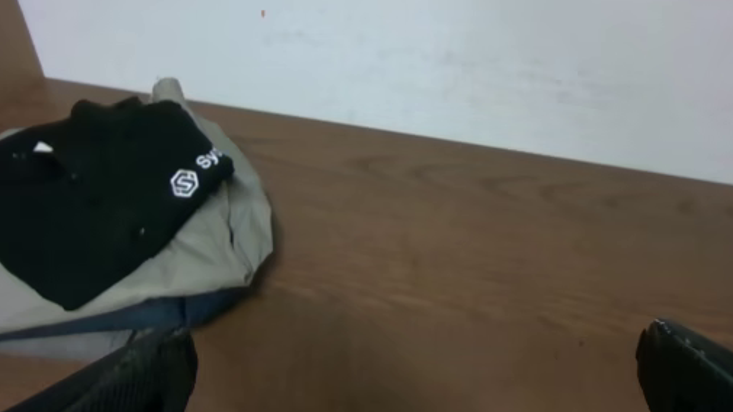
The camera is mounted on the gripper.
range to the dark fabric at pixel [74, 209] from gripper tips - 0.421 m.
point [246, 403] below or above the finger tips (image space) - Below.
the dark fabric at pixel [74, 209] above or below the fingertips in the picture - Above.
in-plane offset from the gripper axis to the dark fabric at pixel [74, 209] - 0.293 m to the left and 0.126 m down.
